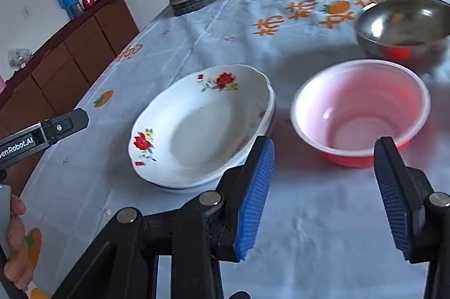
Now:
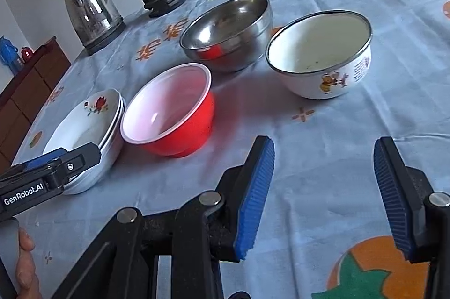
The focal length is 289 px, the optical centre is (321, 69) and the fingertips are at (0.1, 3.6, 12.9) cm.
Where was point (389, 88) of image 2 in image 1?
out of view
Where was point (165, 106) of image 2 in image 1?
[337, 103]
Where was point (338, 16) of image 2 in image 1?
out of view
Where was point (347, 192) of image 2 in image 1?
out of view
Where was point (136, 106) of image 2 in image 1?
[305, 99]
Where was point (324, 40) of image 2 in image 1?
out of view
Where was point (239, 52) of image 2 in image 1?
[427, 60]
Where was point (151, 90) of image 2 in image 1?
[329, 83]
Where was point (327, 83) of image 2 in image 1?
out of view
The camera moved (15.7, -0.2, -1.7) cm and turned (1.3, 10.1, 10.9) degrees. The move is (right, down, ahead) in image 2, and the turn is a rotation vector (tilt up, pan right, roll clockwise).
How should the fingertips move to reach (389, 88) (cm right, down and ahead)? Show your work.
In image 1: out of view, so can't triangulate
Depth by eye ≈ 26.9 cm
Right of the camera ≈ 6.5 cm
Down from the camera ≈ 1.8 cm
Offset = (right, down, depth) - fingertips = (6.5, 1.8, 26.9) - (0.1, 3.6, 12.9) = (6.4, -1.8, 14.0) cm
Between the fingers? no
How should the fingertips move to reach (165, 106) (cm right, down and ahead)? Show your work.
In image 1: (337, 103)
Lens distortion: too large to triangulate
Depth by eye ≈ 30.6 cm
Right of the camera ≈ -18.6 cm
Down from the camera ≈ 4.4 cm
Offset = (right, down, depth) - fingertips = (-18.6, 4.4, 30.6) - (0.1, 3.6, 12.9) = (-18.7, 0.8, 17.7) cm
Between the fingers? no
